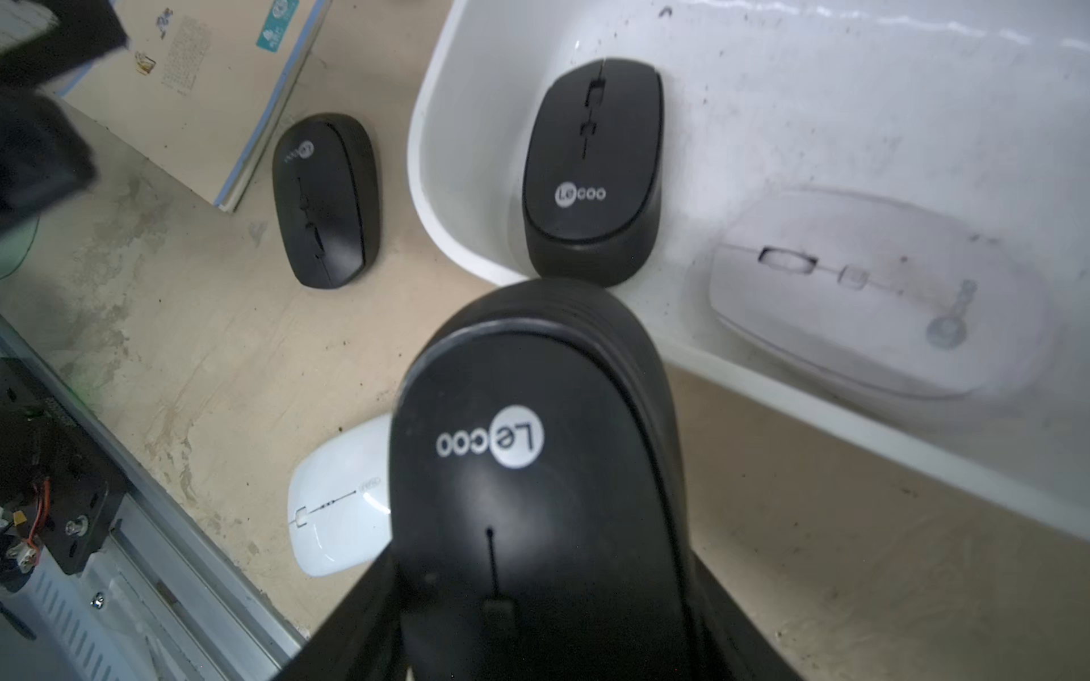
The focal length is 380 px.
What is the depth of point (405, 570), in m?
0.068
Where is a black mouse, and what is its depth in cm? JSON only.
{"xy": [592, 171], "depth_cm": 15.6}
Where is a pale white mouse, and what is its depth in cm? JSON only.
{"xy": [872, 295], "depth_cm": 12.1}
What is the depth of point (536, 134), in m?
0.168
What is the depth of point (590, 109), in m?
0.163
